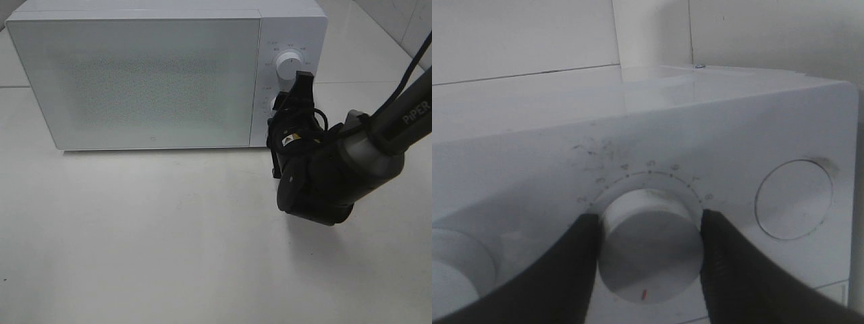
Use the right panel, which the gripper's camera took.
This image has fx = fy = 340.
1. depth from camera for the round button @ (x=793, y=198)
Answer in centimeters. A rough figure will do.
Around 14 centimeters
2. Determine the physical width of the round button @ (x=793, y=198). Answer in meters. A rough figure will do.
Around 0.03 meters
